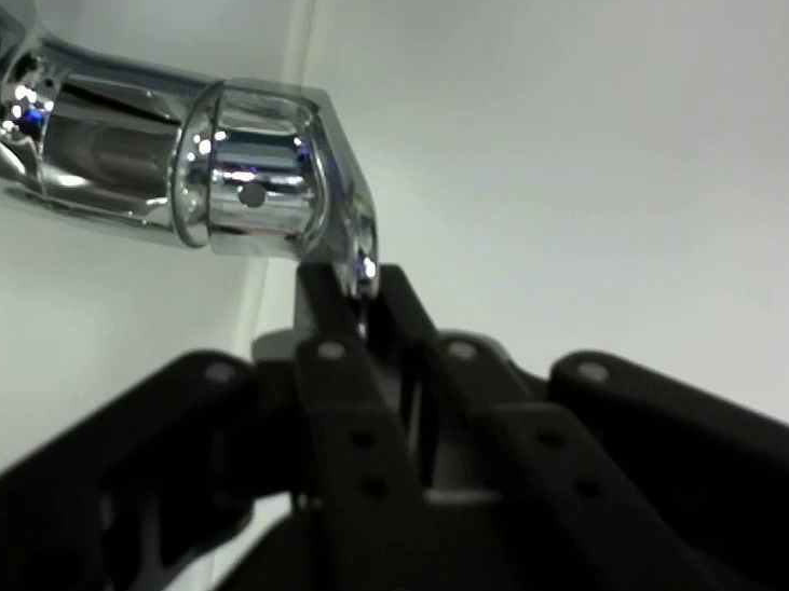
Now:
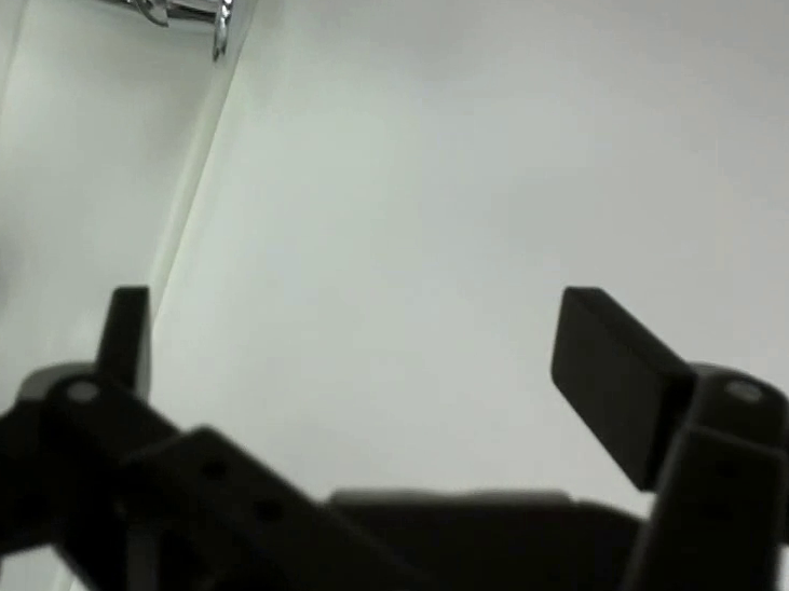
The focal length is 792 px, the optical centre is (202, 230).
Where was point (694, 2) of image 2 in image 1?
out of view
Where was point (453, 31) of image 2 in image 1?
[565, 190]
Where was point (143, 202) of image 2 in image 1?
hidden
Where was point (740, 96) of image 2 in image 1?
out of view
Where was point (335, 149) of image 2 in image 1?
hidden
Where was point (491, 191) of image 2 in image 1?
hidden
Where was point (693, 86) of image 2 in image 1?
out of view
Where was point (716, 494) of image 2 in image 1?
on the gripper
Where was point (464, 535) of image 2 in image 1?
on the gripper
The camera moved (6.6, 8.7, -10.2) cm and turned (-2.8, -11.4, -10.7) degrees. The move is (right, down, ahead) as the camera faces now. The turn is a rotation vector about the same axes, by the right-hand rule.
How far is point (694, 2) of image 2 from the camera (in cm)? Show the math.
In image 1: out of view, so can't triangulate
Estimated depth ≈ 28.7 cm
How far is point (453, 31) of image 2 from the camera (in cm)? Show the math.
In image 1: (565, 190)
Lens distortion: small
Without the rotation = (565, 190) rotated by (2.8, 11.4, 10.7) degrees = (783, 237)
Shift in x = 783 − 453 = 330 px
Pixels from centre = 783 − 202 = 581 px
Depth = (focal length × move right − pixels from centre × move ahead) / shift = (792 × 6.6 − 581 × (-10.2)) / 330 = (5227.2 − (-5926.2)) / 330 = 11153.4 / 330 = 33.8 cm
